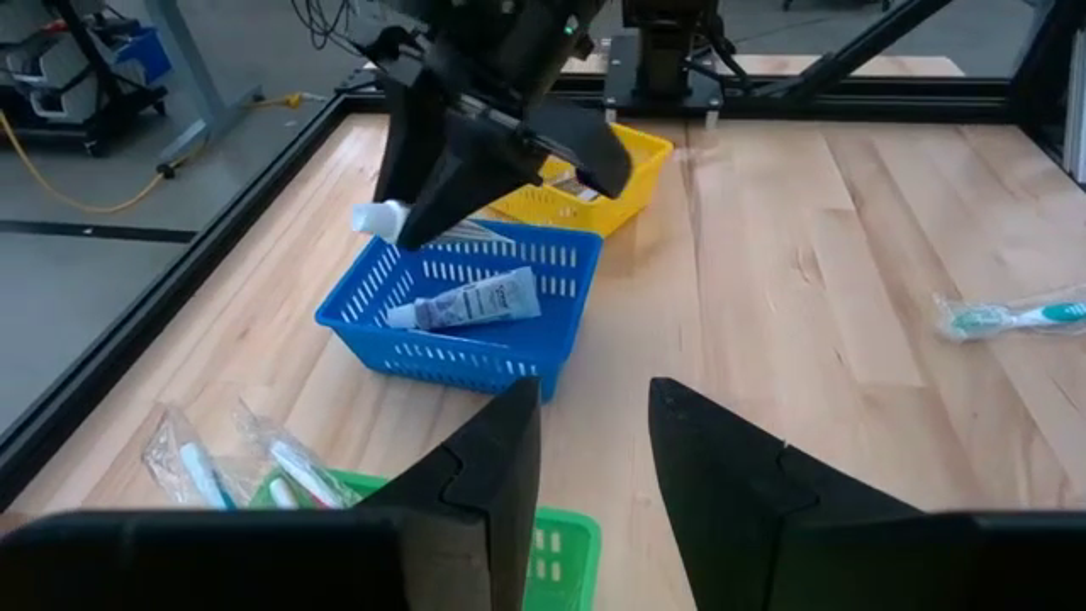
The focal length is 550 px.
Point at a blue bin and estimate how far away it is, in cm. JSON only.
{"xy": [477, 357], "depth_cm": 30.9}
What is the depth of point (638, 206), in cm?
46.3
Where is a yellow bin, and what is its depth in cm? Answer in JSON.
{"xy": [537, 204], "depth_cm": 43.4}
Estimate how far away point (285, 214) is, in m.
0.499
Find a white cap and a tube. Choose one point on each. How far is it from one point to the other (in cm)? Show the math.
White cap: pixel (379, 218), depth ≈ 27.7 cm
Tube: pixel (499, 297), depth ≈ 37.3 cm
Difference in the image plane ≈ 6.5 cm
Depth difference = 37.3 - 27.7 = 9.6 cm
Straight-line distance = √(difference in the image plane² + depth difference²) = √(6.5² + 9.6²) = 11.6 cm
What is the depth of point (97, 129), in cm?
239.4
